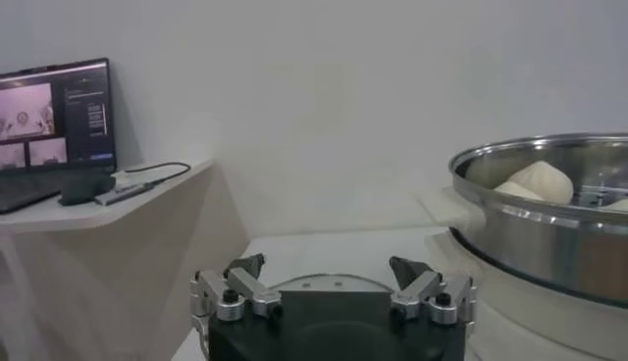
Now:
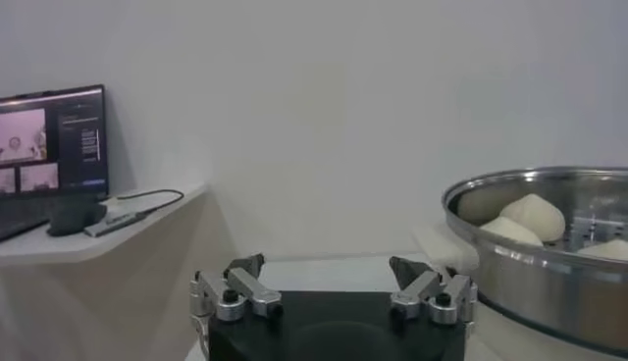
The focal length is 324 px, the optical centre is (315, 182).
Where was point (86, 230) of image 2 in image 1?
[97, 198]
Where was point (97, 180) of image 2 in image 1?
[105, 154]
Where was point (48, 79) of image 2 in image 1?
[52, 53]
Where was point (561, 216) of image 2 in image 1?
[570, 183]
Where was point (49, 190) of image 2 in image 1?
[58, 165]
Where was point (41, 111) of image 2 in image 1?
[47, 86]
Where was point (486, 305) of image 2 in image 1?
[491, 266]
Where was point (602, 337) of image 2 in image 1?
[607, 290]
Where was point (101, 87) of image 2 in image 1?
[105, 61]
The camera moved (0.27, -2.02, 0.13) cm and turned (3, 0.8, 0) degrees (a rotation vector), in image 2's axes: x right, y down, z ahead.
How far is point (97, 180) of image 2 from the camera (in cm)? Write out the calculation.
Same point in image 1: (105, 154)
Lens distortion: small
With the camera's turn undone = (105, 154) rotated by (-3, -0.8, 0) degrees = (99, 171)
Shift in y = 171 − 180 = -9 px, too small to triangulate
Depth by eye ≈ 71.7 cm
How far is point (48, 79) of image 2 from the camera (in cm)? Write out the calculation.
Same point in image 1: (52, 53)
Lens distortion: small
With the camera's turn undone = (52, 53) rotated by (-3, -0.8, 0) degrees = (50, 71)
Shift in y = 71 − 79 = -8 px, too small to triangulate
Depth by eye ≈ 74.3 cm
